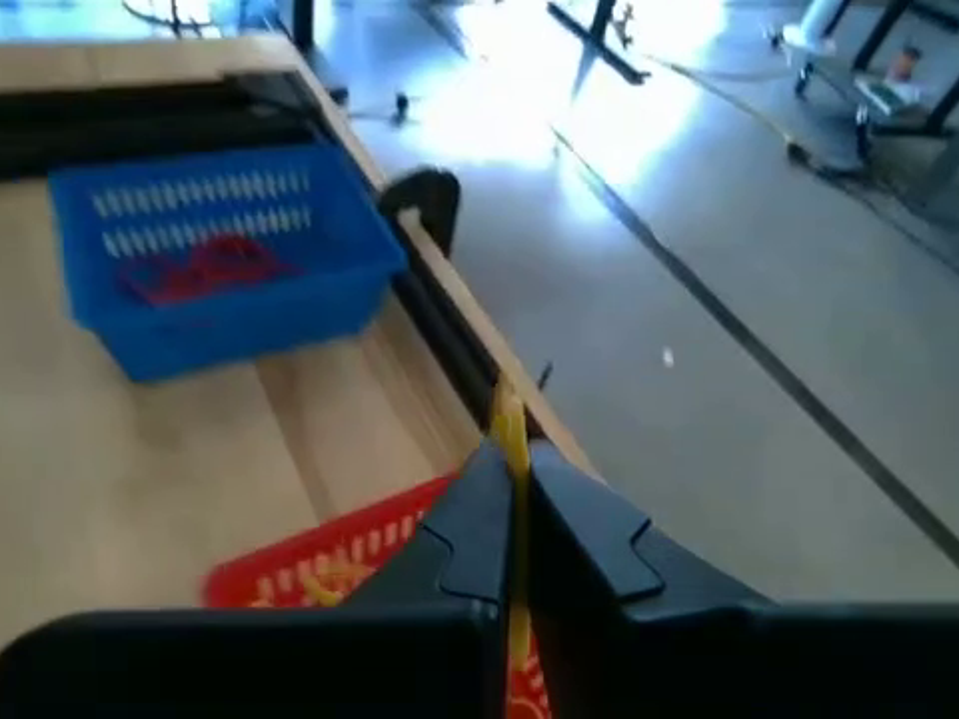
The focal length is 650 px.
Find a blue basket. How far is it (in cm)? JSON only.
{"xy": [280, 196], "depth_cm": 39.1}
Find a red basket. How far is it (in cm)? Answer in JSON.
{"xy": [330, 558], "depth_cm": 23.8}
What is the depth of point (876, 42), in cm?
295.4
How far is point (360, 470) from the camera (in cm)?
31.3
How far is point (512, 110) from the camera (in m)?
2.449
